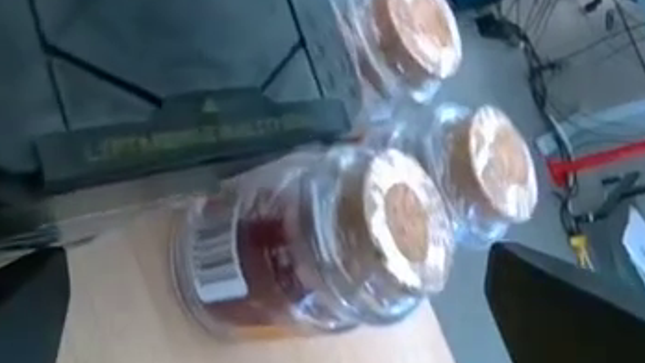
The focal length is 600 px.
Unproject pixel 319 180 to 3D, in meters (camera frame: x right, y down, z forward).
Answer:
(-0.001, 0.000, 0.124)

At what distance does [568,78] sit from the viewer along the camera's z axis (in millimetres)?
2979

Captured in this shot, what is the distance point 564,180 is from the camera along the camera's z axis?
2762mm

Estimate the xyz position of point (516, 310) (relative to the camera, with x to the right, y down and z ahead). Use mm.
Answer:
(30, 21, 104)

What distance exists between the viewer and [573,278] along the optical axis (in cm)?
9.2

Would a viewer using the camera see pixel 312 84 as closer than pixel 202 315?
Yes

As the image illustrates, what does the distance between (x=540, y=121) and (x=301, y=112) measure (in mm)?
2973

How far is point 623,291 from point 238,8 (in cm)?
6.5

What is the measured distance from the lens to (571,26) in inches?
118.69

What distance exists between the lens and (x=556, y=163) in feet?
9.110

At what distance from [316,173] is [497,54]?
278.7cm

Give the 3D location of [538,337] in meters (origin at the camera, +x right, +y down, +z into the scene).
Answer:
(0.032, 0.024, 0.098)

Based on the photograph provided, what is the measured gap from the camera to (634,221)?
2818mm

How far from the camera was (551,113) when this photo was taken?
290.5cm

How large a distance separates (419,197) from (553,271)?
0.131ft

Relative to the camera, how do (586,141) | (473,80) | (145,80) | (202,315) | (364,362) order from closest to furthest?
1. (145,80)
2. (202,315)
3. (364,362)
4. (473,80)
5. (586,141)

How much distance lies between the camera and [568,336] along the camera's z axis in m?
0.093

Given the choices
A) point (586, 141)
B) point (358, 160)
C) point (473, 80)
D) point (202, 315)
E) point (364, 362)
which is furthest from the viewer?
point (586, 141)

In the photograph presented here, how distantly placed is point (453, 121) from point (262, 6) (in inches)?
3.78

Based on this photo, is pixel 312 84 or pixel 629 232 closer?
pixel 312 84

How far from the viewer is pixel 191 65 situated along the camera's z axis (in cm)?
6.1

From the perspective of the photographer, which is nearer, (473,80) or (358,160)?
(358,160)

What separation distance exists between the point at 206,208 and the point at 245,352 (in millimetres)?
45
